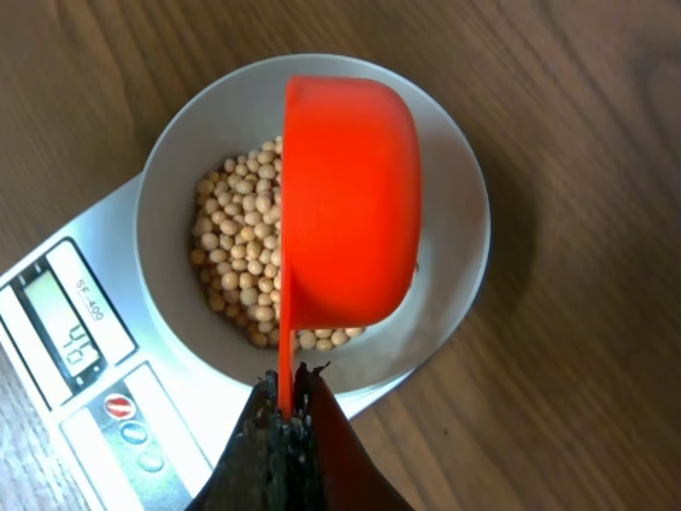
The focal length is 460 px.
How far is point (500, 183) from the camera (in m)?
0.236
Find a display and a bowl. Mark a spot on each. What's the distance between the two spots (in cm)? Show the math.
Display: pixel (68, 334), depth ≈ 22.3 cm
Bowl: pixel (229, 119), depth ≈ 17.9 cm
Offset in the image plane ≈ 12.3 cm
Depth offset = 22.3 - 17.9 = 4.4 cm
Distance = √(offset in the image plane² + depth offset²) = √(12.3² + 4.4²) = 13.1 cm
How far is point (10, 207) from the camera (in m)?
0.255
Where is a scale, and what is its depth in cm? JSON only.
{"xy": [141, 410], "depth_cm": 21.3}
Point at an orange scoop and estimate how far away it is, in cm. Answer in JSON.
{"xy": [352, 189], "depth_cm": 9.2}
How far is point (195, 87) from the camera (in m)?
0.258
